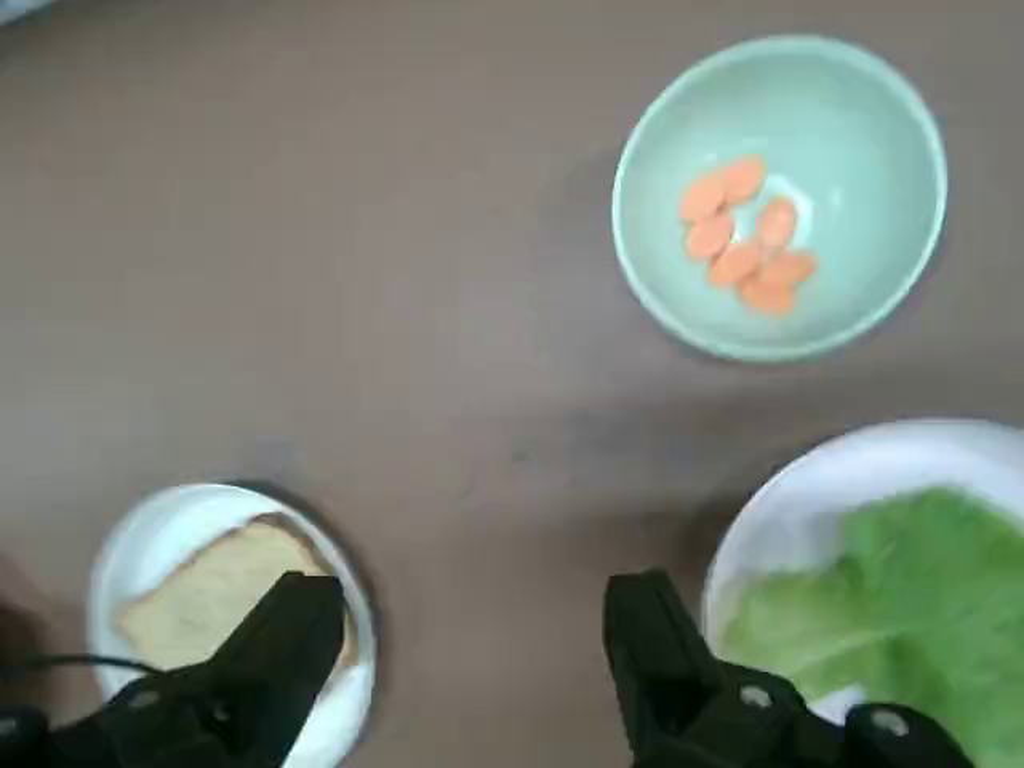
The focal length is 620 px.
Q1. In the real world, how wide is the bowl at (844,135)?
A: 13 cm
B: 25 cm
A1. A

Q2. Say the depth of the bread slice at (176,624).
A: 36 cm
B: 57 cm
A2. A

